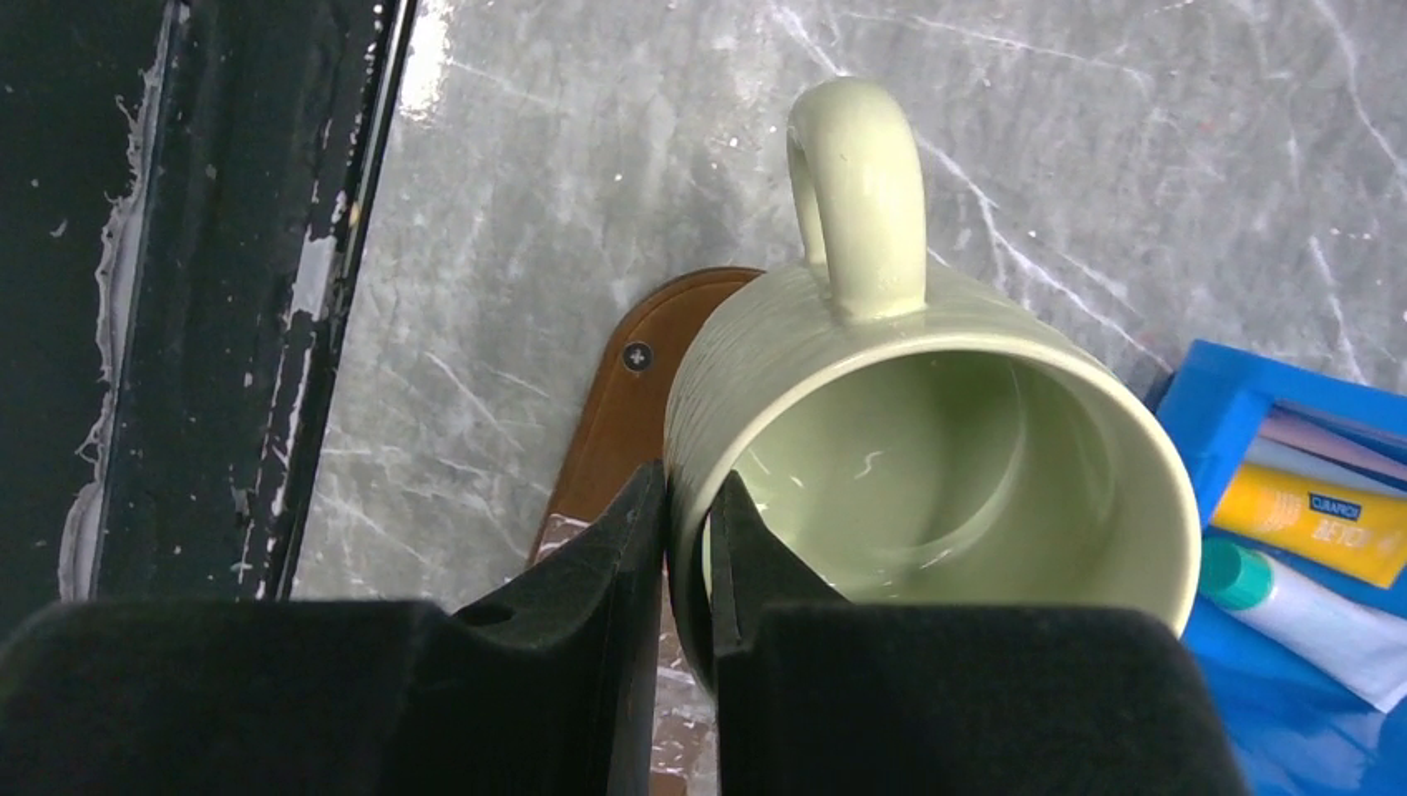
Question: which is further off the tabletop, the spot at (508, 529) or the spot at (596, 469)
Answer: the spot at (596, 469)

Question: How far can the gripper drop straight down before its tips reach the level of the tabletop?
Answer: 14.0 centimetres

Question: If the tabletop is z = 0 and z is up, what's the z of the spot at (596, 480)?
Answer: 2.6 centimetres

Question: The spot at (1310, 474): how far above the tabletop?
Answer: 1.6 centimetres

